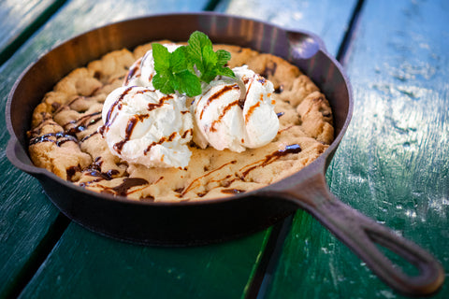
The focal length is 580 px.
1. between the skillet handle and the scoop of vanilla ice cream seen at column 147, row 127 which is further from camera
Given the skillet handle and the scoop of vanilla ice cream seen at column 147, row 127, the farther one from the lens is the scoop of vanilla ice cream.
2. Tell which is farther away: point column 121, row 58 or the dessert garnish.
Of the pair point column 121, row 58 and the dessert garnish, the one farther out is point column 121, row 58.
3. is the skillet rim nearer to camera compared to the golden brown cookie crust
Yes
